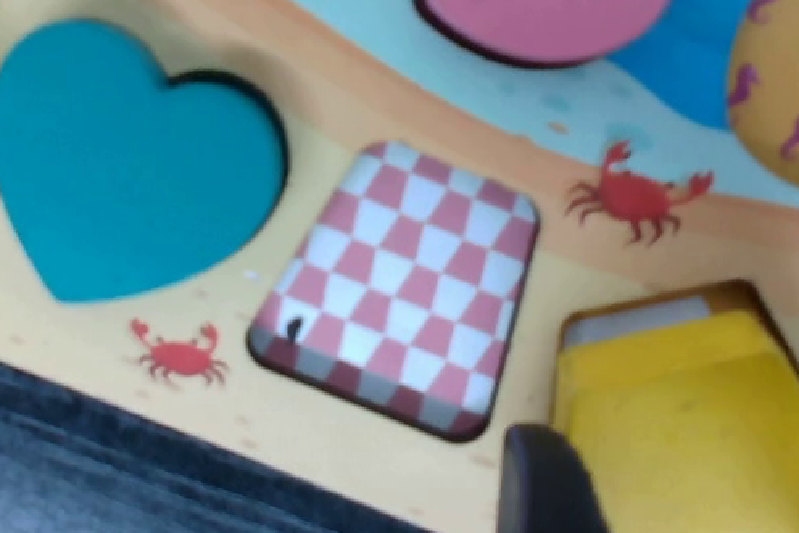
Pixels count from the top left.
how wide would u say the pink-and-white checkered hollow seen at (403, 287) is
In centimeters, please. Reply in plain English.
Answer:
The breadth of the pink-and-white checkered hollow seen at (403, 287) is about 2.4 cm.
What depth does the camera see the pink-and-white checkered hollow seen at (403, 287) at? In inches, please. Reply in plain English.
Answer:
From where the picture was taken, the pink-and-white checkered hollow seen at (403, 287) is about 4.1 in away.
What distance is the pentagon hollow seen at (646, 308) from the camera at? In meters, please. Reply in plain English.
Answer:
Seen from the camera, the pentagon hollow seen at (646, 308) lies at a depth of 0.100 m.
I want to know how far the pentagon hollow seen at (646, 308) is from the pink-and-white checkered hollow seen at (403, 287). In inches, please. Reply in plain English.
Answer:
A string stretched from the pentagon hollow seen at (646, 308) to the pink-and-white checkered hollow seen at (403, 287) would measure 1.0 in.
